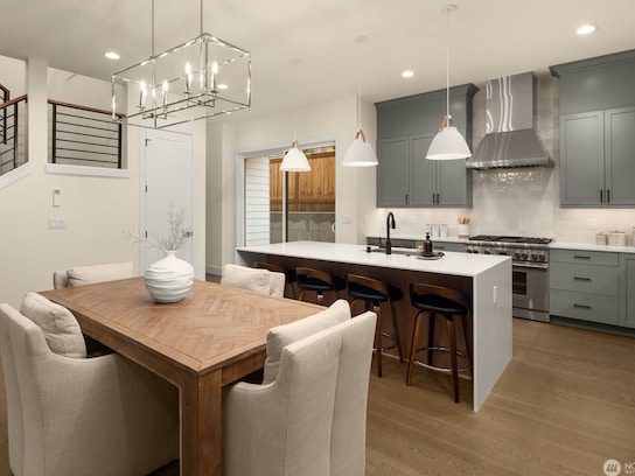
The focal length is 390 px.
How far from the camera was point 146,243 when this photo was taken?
5.25 meters

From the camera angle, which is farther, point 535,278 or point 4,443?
point 535,278

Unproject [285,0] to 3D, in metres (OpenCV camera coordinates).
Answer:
(-0.26, -1.89, 3.13)

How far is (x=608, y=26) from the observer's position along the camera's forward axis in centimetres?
356

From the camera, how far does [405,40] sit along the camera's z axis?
382 cm

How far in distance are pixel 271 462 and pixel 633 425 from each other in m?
2.32

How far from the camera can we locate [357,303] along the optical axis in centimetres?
359

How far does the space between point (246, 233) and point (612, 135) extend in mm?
5557

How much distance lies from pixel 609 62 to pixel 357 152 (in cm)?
298

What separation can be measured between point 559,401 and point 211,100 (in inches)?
117

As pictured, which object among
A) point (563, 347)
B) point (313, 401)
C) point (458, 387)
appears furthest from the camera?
point (563, 347)

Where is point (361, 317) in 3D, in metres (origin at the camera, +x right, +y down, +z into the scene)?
(0.18, 0.33, 1.62)

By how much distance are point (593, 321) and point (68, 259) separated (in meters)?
5.88

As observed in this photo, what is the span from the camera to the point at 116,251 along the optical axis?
498cm

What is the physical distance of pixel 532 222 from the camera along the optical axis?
16.6 ft

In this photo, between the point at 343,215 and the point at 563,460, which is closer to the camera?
the point at 563,460

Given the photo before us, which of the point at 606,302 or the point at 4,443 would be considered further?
the point at 606,302

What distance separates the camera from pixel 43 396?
5.05ft

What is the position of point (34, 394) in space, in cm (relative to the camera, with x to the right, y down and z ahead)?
(-112, 62, 155)

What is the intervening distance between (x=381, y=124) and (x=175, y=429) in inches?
201

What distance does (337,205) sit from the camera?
231 inches

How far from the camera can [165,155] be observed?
214 inches

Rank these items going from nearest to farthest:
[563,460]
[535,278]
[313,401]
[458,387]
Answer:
1. [313,401]
2. [563,460]
3. [458,387]
4. [535,278]
